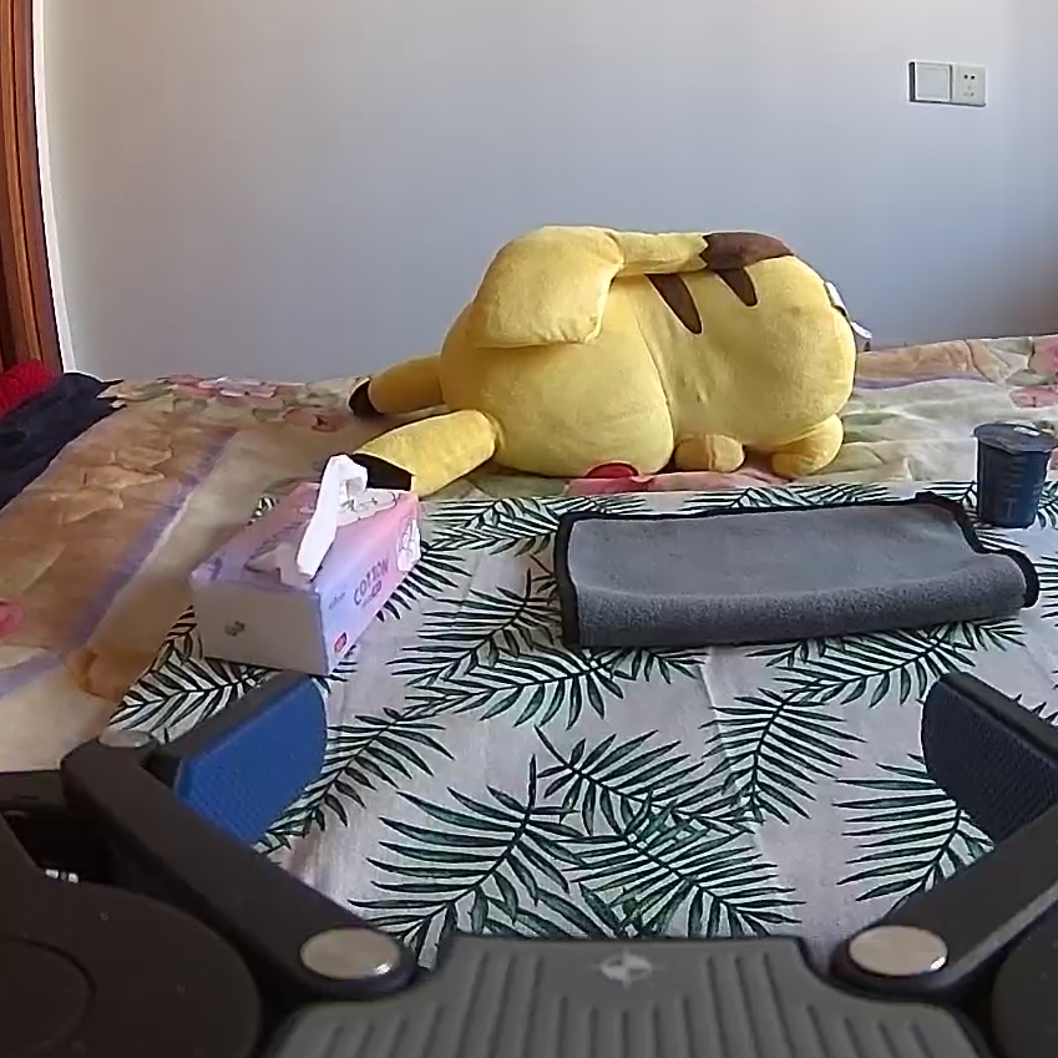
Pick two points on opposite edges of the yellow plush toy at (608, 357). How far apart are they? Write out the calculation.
Real span ~ 21.1 cm
Endpoints: (602, 227), (613, 465)
Span in pixels = sqrt((613 - 602)**2 + (465 - 227)**2) = 238 px
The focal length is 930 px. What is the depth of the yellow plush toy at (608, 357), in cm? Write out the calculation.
Depth = focal length * real span / span in pixels = 930 * 21.1 / 238 = 82.4 cm
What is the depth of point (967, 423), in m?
0.944
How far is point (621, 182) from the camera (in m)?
1.709
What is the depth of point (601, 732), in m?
0.429
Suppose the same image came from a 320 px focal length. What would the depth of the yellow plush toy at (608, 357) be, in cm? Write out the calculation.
Depth = focal length * real span / span in pixels = 320 * 21.1 / 238 = 28.4 cm
